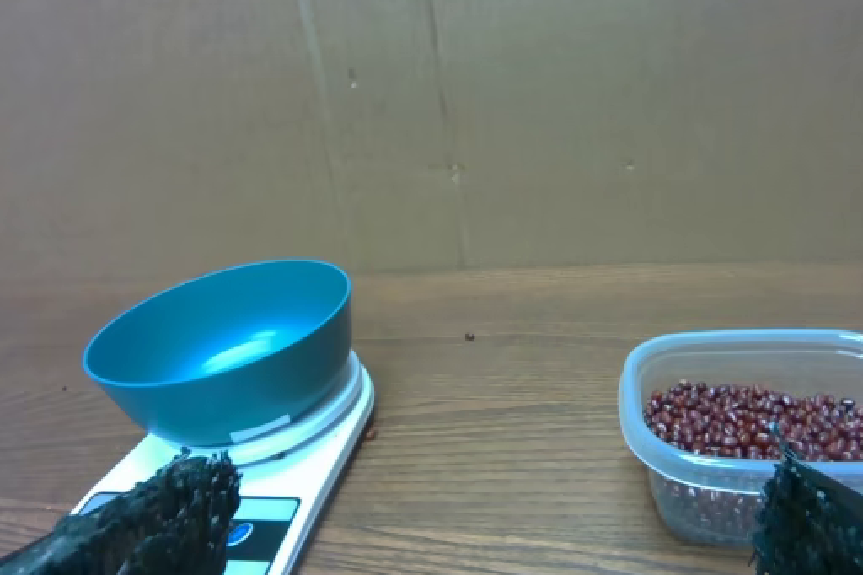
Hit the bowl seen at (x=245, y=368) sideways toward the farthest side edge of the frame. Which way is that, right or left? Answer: right
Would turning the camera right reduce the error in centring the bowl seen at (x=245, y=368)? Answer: no
